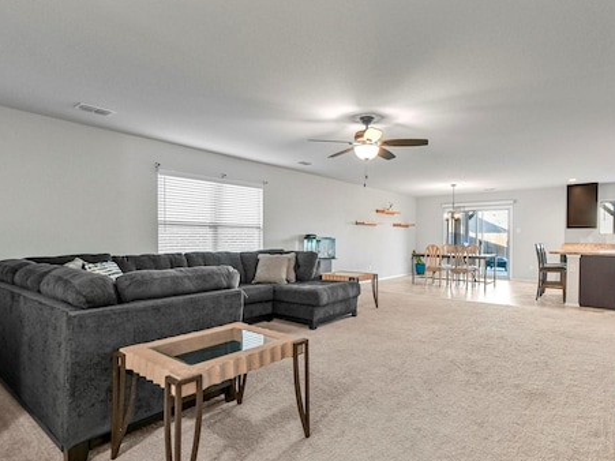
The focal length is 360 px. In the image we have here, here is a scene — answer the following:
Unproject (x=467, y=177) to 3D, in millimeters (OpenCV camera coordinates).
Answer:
(3326, -1085, 7206)

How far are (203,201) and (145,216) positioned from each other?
2.92 feet

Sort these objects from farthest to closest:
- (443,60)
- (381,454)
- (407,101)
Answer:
(407,101) > (443,60) > (381,454)

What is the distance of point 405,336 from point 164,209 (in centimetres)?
358

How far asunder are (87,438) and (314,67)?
263 cm

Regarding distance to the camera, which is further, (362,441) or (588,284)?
(588,284)

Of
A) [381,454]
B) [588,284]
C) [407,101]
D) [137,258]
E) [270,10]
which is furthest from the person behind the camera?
[588,284]

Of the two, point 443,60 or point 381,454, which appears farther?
point 443,60

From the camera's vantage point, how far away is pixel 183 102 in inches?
143

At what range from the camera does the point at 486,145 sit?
4.69 metres

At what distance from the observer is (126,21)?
231cm

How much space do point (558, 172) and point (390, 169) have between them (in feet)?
10.5

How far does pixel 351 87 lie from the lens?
3.05m

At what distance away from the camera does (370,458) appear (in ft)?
5.72

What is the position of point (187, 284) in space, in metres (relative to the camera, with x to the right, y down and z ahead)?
(-0.72, 0.33, 2.30)

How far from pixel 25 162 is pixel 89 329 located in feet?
10.2

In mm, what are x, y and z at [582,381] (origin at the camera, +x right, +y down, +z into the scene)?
(2126, 1162, 2551)

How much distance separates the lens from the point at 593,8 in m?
1.85

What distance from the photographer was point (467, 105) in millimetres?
3335

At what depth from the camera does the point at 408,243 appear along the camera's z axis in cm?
1046

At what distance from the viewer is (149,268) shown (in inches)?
172

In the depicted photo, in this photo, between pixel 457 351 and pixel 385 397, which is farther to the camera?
pixel 457 351

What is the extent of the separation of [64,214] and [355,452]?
4.04 m
